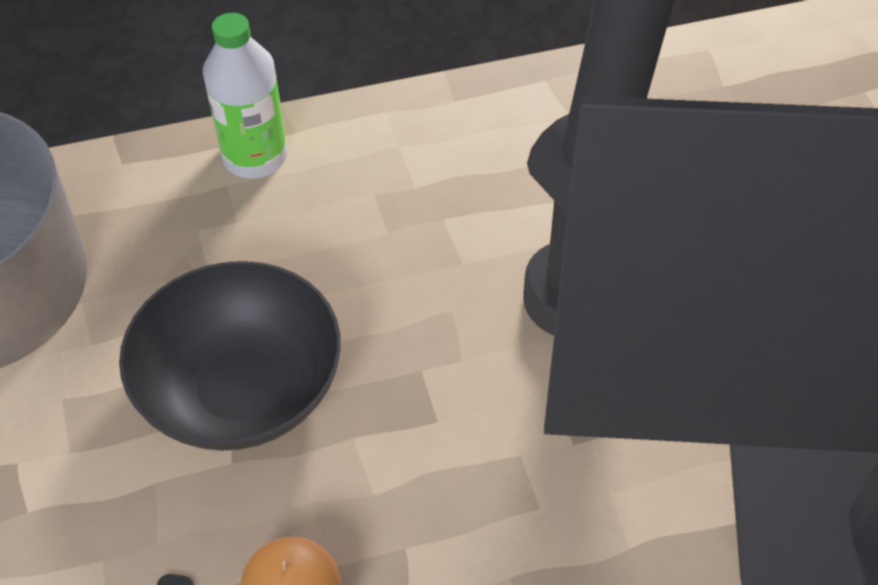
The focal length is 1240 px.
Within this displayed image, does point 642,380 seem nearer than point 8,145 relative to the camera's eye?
Yes

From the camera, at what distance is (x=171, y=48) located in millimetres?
2542

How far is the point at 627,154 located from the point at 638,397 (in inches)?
9.21

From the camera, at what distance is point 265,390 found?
996mm

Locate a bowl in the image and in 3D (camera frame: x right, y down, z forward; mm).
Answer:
(230, 355), at (-171, 52, 1017)

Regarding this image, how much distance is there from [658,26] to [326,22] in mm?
1871

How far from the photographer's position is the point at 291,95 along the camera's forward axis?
245.7 cm

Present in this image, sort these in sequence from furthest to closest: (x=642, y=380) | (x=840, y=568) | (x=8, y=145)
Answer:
(x=8, y=145), (x=840, y=568), (x=642, y=380)

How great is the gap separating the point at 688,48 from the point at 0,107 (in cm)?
165.0

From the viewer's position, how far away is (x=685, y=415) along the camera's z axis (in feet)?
2.724

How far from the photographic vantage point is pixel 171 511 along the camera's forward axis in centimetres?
93.8

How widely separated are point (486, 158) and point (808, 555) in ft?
1.516

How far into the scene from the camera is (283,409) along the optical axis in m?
0.983

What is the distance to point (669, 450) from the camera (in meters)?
0.965

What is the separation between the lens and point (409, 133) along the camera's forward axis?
117.1 centimetres

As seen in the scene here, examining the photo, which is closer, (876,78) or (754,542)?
(754,542)

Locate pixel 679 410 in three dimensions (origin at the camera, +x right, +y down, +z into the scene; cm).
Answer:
(16.0, 7.9, 82.6)

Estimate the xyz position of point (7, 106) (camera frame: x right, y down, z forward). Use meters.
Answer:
(-0.853, -0.368, 2.447)
